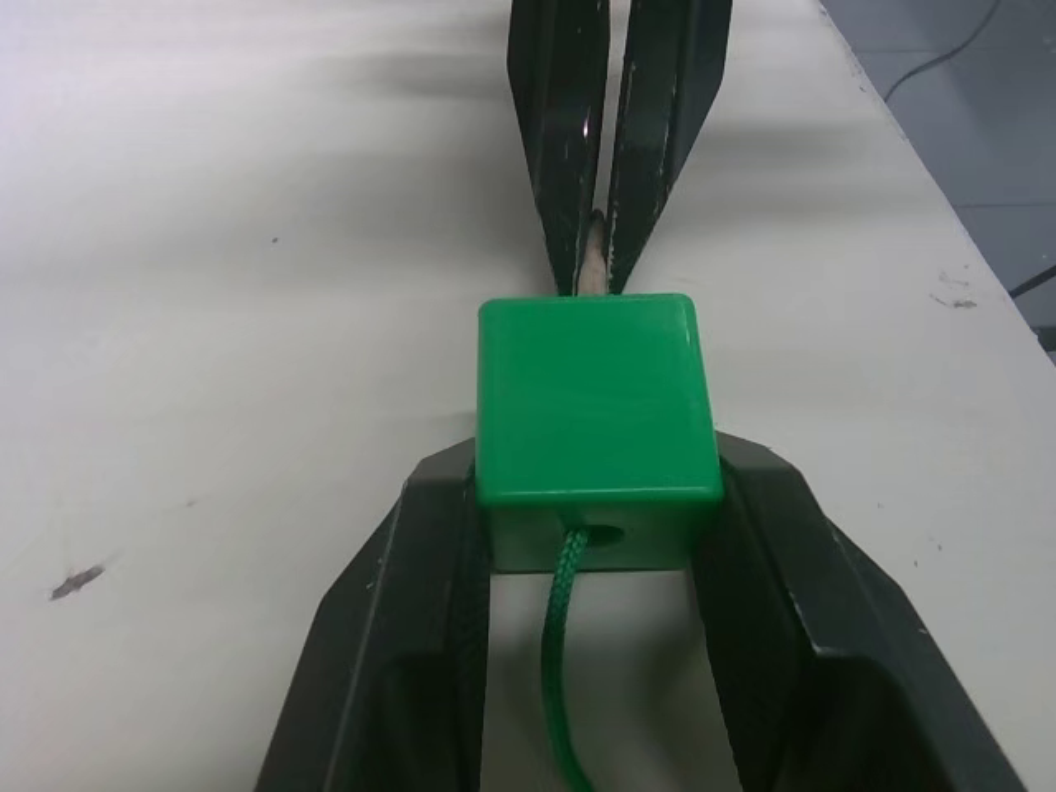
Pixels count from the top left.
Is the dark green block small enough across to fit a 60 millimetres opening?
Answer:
yes
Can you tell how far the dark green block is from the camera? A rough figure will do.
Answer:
76 millimetres.
